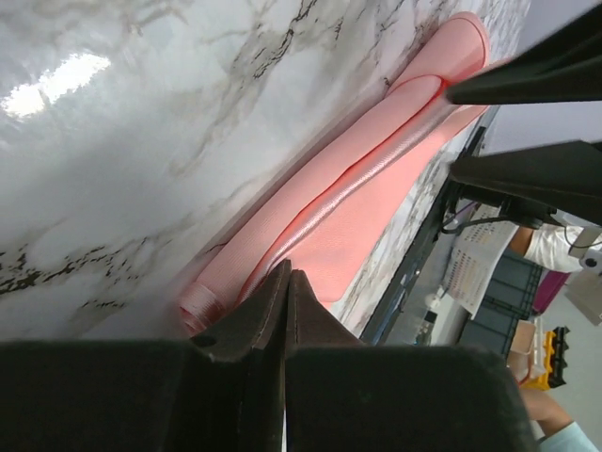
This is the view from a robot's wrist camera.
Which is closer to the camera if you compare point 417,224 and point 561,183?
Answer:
point 561,183
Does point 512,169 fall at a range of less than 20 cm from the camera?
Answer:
yes
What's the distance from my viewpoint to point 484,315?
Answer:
251.7 cm
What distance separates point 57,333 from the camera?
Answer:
7.9 cm
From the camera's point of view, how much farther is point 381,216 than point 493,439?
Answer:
18.3 cm
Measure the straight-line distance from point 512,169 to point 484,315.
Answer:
268.3 cm
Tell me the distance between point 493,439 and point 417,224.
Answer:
39.6 cm
